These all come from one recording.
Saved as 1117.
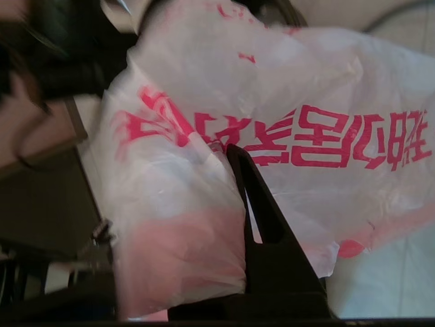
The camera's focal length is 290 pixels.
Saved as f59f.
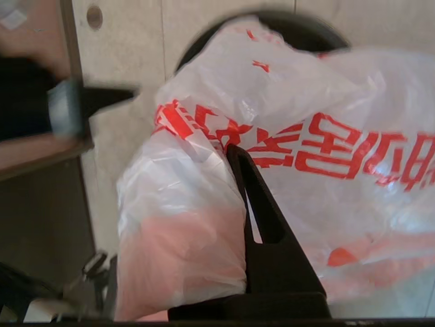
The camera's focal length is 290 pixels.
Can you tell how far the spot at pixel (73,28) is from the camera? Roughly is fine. It's about 770 mm away.
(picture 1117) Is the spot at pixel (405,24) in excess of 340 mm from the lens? Yep
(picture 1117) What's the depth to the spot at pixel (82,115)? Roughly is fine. Somewhere near 910 mm.
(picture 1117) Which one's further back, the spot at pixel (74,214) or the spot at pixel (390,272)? The more distant is the spot at pixel (74,214).
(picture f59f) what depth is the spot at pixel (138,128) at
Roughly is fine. Close to 784 mm.
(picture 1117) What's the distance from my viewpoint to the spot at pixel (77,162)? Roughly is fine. Maybe 1020 mm.
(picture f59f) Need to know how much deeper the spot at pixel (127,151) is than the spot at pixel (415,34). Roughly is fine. By about 350 mm.
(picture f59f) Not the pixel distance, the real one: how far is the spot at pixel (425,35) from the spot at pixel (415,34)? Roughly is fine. Looks like 13 mm.
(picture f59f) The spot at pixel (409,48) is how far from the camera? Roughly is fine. The spot at pixel (409,48) sits about 490 mm away.
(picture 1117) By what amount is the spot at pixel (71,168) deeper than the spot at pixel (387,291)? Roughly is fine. Estimated 262 mm.
